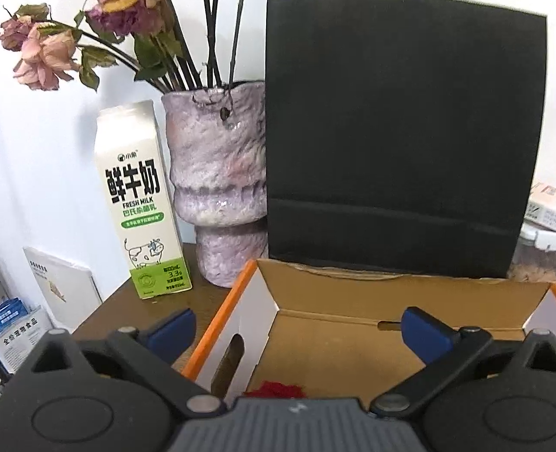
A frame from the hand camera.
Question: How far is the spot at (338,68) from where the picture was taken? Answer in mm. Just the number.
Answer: 248

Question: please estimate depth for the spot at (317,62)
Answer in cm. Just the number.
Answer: 25.2

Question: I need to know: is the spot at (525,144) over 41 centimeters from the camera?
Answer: no

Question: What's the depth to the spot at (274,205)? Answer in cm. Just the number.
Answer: 32.4

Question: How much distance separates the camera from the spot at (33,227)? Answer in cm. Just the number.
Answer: 77.4

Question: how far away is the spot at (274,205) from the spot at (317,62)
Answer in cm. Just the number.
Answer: 14.6

